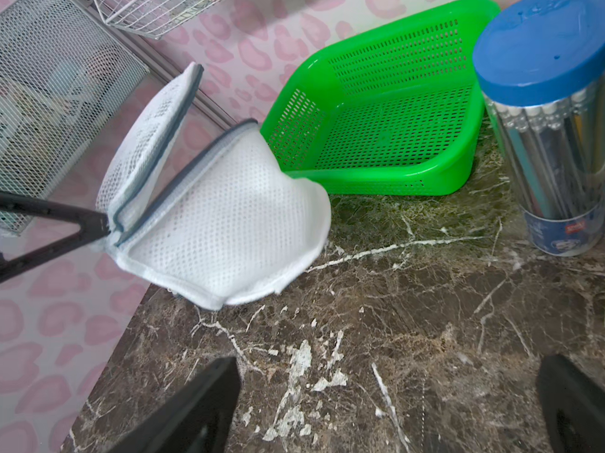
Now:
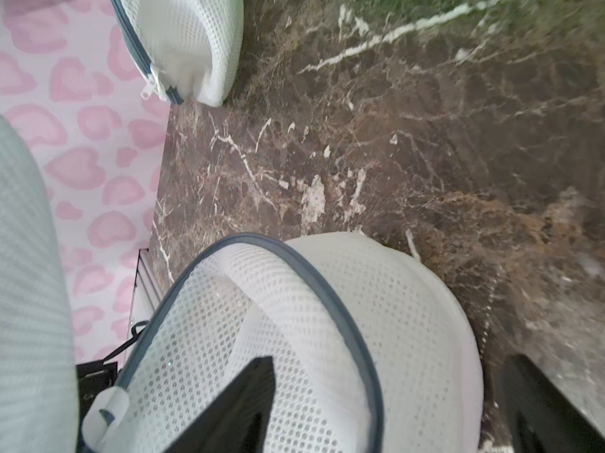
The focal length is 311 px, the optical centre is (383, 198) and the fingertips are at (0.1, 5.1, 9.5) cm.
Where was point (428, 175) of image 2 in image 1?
[383, 327]
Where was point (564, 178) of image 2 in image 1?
[446, 319]
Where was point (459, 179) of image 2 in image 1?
[400, 326]
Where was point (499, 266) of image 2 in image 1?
[425, 370]
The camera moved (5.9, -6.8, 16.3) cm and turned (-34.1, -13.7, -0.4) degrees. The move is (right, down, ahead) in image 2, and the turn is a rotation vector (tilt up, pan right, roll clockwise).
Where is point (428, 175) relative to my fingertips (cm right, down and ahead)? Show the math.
Same point in image 1: (383, 327)
Lens distortion: small, but non-square pixels can throw off triangulation
Estimated depth: about 19.0 cm
Right of the camera = (x - centre x) * depth / focal length = (428 - 383) * 19.0 / 311 = 2.7 cm
Down from the camera = (y - centre y) * depth / focal length = (175 - 198) * 19.0 / 311 = -1.4 cm
From the fingertips = (right, down, depth) - fingertips = (2.7, -1.4, 19.0) - (0.1, 5.1, 9.5) = (2.6, -6.5, 9.5) cm
Would the fingertips close on that exact spot? no
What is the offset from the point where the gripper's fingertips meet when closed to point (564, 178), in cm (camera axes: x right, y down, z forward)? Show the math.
Same point in image 1: (446, 319)
Lens distortion: small, but non-square pixels can throw off triangulation
Estimated depth: about 14.1 cm
Right of the camera = (x - centre x) * depth / focal length = (564 - 383) * 14.1 / 311 = 8.2 cm
Down from the camera = (y - centre y) * depth / focal length = (178 - 198) * 14.1 / 311 = -0.9 cm
From the fingertips = (right, down, depth) - fingertips = (8.2, -0.9, 14.1) - (0.1, 5.1, 9.5) = (8.1, -6.0, 4.6) cm
Would the fingertips close on that exact spot? no
